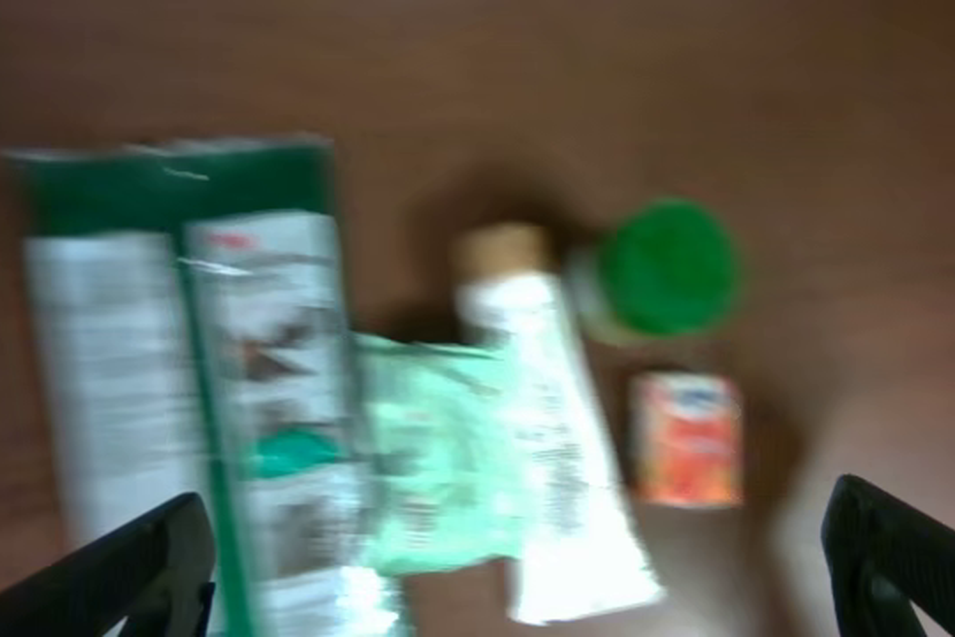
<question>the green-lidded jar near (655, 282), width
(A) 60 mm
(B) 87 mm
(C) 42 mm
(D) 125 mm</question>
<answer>(A) 60 mm</answer>
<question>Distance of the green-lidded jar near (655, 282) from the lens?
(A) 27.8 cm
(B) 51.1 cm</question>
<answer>(A) 27.8 cm</answer>
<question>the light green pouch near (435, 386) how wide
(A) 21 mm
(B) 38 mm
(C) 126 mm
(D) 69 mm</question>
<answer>(D) 69 mm</answer>
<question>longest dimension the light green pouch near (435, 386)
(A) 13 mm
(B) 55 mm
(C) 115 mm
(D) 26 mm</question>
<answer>(C) 115 mm</answer>
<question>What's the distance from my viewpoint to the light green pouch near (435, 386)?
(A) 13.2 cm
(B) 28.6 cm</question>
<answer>(B) 28.6 cm</answer>
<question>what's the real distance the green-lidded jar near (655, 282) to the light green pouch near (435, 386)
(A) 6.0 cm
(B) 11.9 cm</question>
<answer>(B) 11.9 cm</answer>
